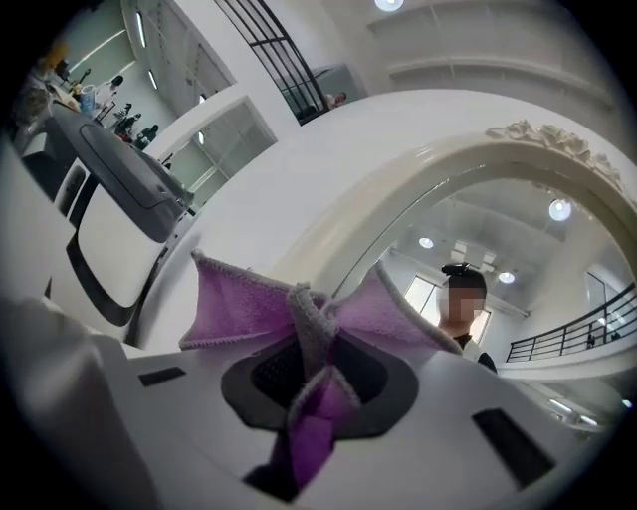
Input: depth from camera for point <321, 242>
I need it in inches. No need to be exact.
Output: around 5 inches
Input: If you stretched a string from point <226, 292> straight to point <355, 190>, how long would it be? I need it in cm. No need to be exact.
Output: around 15 centimeters
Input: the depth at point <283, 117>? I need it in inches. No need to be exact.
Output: around 64 inches
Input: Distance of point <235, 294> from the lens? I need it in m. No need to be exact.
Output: around 0.10 meters
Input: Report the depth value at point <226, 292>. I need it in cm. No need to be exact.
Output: around 10 centimeters
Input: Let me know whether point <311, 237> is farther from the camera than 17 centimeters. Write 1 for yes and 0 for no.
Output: 0
